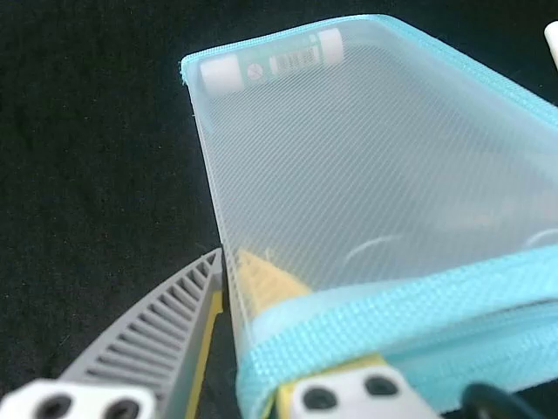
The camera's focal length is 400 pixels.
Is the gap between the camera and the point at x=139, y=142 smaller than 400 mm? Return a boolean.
true

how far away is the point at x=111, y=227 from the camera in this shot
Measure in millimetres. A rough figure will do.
251

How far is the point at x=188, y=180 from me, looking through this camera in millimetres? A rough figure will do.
254

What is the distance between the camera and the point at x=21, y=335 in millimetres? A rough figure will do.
251

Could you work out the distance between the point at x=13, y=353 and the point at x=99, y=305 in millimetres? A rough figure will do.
63

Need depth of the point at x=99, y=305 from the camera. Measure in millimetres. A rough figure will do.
251

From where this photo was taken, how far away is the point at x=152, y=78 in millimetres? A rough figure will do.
260

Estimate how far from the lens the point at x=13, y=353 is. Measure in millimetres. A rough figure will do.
251

